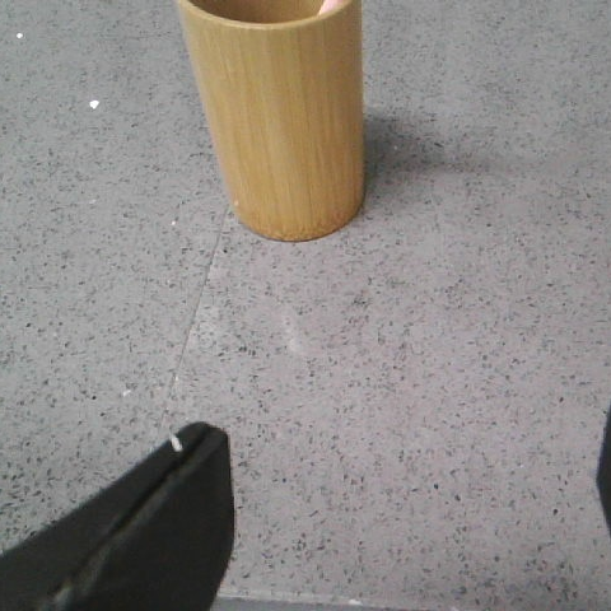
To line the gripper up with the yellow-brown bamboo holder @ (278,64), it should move 5.5 cm left and 6.7 cm up.
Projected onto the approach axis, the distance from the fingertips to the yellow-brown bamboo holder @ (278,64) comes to 18.1 cm.
